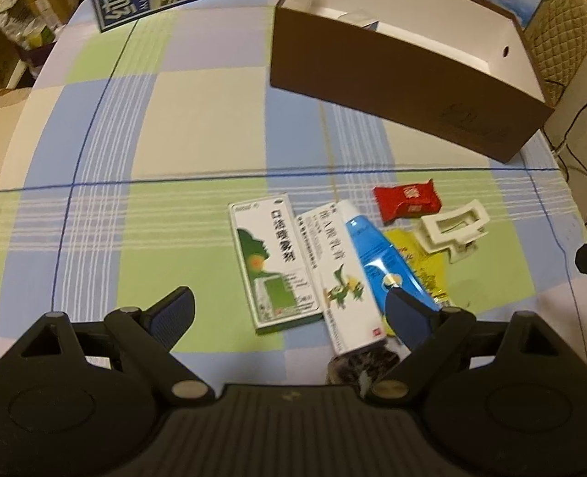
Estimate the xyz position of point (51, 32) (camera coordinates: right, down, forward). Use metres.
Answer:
(-0.756, -0.616, 0.713)

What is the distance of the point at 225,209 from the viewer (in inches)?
13.08

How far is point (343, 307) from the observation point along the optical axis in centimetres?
25.0

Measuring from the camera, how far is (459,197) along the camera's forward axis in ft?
1.22

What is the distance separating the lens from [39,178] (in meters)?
0.32

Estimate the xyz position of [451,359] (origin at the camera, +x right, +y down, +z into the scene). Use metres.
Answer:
(0.039, 0.031, 0.075)

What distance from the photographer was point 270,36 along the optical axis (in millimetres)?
447

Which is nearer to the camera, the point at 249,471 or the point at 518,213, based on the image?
the point at 249,471

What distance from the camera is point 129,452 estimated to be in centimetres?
4.3

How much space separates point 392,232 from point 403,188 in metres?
0.05

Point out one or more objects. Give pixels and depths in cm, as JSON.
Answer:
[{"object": "brown box", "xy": [395, 69], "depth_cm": 32.7}, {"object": "checked cloth", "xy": [161, 124], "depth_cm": 36.4}]

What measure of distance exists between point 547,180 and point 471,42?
27.5cm

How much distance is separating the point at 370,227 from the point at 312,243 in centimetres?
6.4

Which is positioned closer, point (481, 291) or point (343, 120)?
point (481, 291)

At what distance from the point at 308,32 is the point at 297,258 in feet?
0.77

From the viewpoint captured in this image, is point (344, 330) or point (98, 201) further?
point (98, 201)

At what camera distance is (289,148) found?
1.212ft

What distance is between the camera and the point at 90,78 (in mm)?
382
